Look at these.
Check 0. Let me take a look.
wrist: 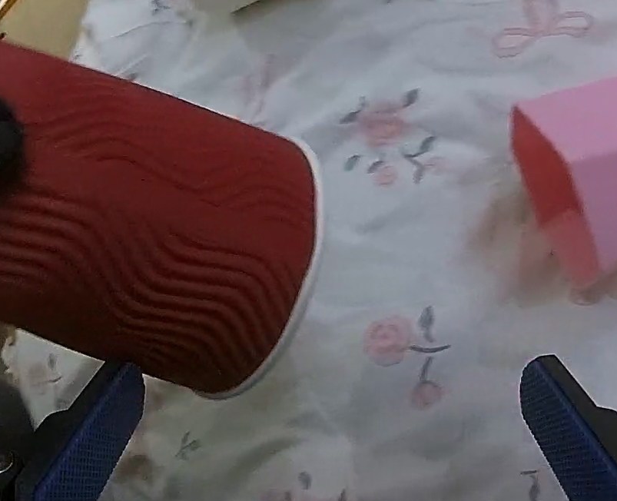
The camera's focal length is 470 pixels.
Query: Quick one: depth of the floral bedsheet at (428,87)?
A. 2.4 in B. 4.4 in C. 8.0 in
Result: C
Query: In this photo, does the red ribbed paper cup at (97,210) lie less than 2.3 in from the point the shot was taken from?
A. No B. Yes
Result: A
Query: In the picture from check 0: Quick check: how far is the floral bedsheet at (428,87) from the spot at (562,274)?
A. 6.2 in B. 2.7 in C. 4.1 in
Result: C
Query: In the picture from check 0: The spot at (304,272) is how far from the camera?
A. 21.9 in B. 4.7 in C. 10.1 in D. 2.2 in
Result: B
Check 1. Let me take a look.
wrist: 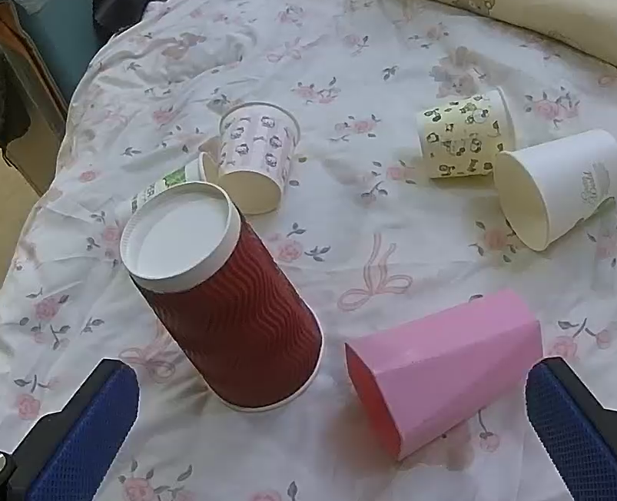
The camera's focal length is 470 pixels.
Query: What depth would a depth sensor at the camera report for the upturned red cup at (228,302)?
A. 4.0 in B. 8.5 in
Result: B
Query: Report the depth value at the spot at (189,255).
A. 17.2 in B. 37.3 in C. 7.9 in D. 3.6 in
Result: C
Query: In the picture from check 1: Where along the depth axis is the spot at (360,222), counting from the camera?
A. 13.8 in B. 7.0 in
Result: A
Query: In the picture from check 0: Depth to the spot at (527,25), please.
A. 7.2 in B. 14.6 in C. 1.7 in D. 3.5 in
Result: A
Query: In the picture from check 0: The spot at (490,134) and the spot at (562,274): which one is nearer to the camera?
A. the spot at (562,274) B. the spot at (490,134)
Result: A
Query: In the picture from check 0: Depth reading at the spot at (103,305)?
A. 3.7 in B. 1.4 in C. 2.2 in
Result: A
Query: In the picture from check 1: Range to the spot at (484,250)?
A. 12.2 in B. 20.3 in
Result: A
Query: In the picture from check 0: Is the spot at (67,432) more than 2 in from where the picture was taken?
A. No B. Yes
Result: B
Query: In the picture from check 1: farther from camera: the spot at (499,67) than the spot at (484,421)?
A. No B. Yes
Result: B
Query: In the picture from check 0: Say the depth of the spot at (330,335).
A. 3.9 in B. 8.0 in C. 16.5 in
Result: B
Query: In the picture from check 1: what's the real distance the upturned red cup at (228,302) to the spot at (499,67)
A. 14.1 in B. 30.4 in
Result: A
